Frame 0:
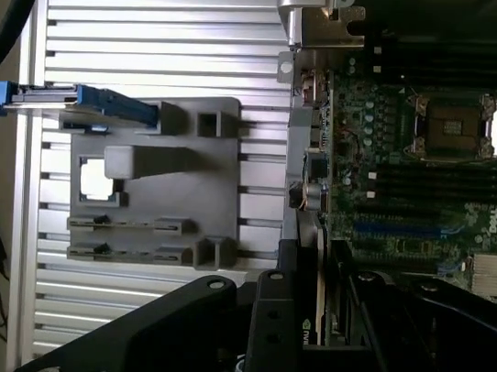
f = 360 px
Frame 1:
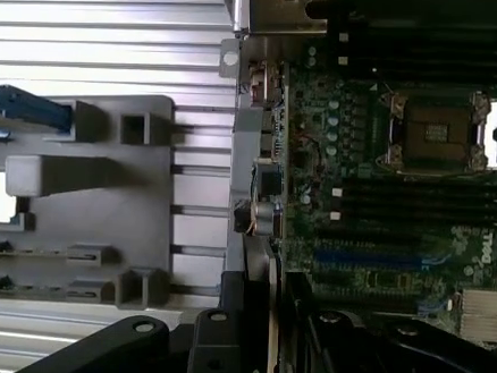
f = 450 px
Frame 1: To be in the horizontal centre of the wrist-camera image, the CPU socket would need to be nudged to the left.
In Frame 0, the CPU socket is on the right.
